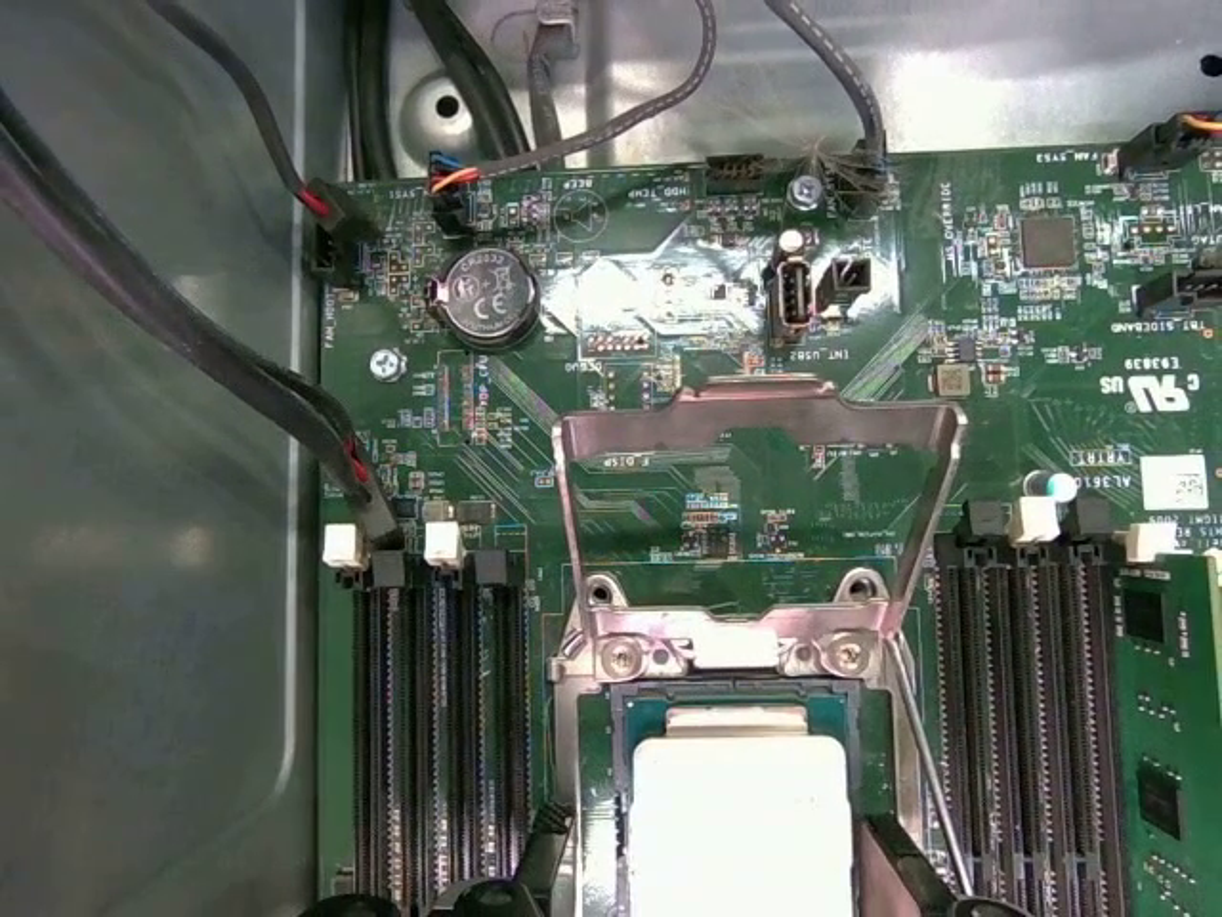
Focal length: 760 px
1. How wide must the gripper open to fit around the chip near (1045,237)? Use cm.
1.1
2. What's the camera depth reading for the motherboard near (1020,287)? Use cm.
16.4
